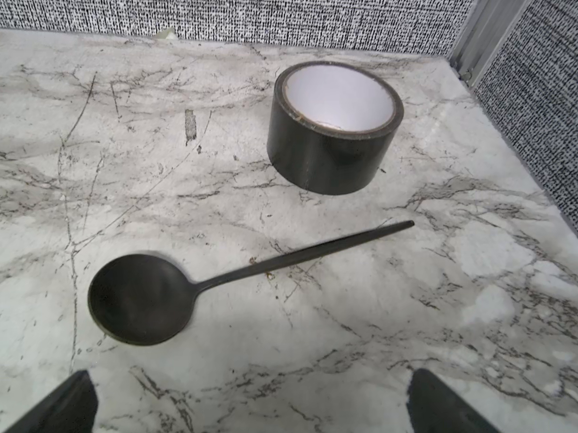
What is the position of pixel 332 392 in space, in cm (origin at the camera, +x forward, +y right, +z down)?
(15.9, 2.0, 8.0)

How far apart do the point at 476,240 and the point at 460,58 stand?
31.2 centimetres

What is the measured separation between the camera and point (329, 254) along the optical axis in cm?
20.5

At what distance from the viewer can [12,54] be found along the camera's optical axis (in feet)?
0.94

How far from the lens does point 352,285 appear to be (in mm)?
196

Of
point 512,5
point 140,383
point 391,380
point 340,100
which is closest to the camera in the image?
point 140,383

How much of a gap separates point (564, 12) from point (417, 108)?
0.18 m

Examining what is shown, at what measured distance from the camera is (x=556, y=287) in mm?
218

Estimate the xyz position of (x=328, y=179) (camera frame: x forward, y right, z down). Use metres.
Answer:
(0.227, 0.026, -0.025)

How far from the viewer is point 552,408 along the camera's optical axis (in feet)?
0.57

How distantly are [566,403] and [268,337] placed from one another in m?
0.15

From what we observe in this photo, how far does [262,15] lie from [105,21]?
19.4cm

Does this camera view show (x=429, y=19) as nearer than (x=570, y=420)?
No

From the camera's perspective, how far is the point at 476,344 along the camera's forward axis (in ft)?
0.61

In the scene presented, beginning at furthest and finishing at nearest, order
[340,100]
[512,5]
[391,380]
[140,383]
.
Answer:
[512,5]
[340,100]
[391,380]
[140,383]

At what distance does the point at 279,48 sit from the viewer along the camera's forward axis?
361mm

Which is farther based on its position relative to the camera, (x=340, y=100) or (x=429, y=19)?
(x=429, y=19)

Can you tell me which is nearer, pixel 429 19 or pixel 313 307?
pixel 313 307

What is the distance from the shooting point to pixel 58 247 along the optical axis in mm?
178

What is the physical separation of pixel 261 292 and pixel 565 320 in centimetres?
17.7

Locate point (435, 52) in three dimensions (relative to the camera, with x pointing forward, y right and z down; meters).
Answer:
(0.447, 0.193, -0.206)

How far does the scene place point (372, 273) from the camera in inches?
8.01

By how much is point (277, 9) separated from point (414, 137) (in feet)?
0.76
